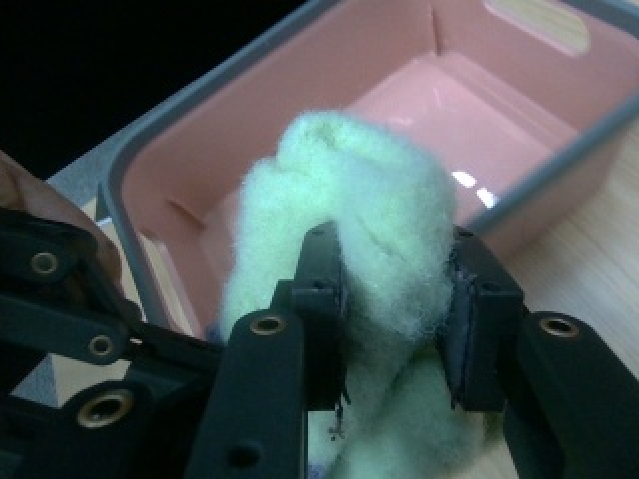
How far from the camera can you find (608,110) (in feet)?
0.758

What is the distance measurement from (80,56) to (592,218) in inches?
50.53

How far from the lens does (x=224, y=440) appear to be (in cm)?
4.8

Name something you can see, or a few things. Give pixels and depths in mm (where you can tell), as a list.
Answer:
- tub (560, 180)
- glove (362, 218): 84 mm

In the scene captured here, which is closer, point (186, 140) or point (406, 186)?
point (406, 186)

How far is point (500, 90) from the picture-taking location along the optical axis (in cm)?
29.8

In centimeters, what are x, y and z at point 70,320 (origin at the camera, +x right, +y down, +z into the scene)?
(-5.4, 1.8, 9.8)

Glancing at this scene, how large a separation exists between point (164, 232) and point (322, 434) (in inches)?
9.03

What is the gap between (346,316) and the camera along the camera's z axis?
0.083 metres

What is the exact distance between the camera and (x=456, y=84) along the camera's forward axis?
0.314 metres

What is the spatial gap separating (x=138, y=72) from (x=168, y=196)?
110.3 cm

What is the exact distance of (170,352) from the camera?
107 mm

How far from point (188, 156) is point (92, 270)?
0.708 ft

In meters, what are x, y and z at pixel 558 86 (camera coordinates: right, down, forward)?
(0.146, -0.094, 0.256)

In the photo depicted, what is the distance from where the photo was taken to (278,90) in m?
0.305

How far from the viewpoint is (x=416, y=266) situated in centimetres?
8.2

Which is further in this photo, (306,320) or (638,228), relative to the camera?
(638,228)

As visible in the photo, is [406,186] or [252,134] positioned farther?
[252,134]
